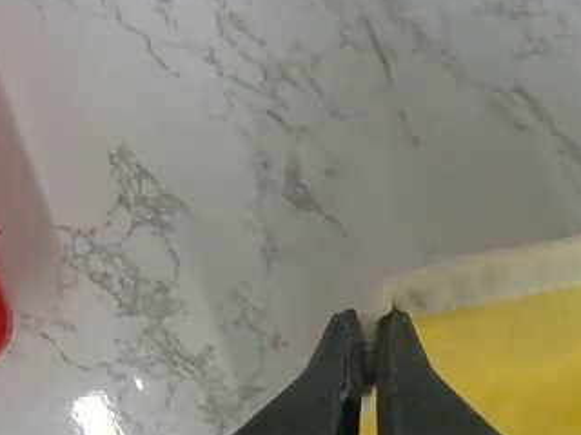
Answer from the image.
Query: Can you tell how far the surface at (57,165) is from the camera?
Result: 0.38 meters
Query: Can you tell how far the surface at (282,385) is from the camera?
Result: 0.38 meters
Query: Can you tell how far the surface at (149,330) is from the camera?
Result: 0.38 meters
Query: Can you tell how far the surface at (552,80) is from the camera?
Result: 0.41 meters
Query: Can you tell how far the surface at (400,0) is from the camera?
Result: 0.41 meters
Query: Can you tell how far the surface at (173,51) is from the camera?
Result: 0.39 meters
